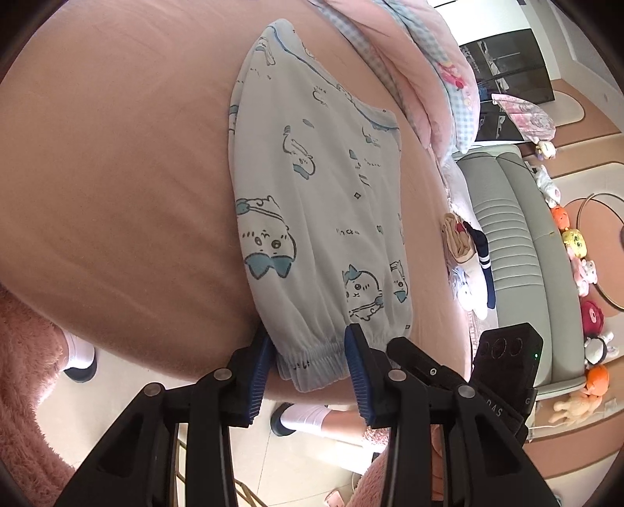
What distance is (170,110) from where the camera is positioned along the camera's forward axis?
98 millimetres

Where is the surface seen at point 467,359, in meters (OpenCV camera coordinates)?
(0.430, 0.243, 0.520)

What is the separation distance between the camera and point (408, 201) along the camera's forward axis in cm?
36.6

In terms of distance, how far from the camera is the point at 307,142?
170 mm

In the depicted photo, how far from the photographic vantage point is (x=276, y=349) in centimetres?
11.3

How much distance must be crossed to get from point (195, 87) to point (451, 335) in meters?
0.532

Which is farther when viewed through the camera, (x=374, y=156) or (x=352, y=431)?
(x=352, y=431)

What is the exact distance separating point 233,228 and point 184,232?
2.6 cm

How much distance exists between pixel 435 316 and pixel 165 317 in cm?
37.5

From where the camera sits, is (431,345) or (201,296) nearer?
(201,296)

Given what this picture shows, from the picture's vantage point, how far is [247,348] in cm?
9.6

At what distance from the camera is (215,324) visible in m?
0.101

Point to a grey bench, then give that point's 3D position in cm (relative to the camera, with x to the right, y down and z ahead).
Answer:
(514, 233), at (112.4, -19.3, 95.6)

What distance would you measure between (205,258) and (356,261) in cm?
10.0

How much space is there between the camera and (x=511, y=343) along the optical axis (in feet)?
0.511

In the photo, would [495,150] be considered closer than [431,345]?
No

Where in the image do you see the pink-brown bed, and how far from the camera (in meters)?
[116, 175], 0.076 meters

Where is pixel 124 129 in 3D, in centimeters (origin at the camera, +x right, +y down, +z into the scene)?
(-9.0, -6.9, 7.9)

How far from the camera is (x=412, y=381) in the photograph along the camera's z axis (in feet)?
0.245
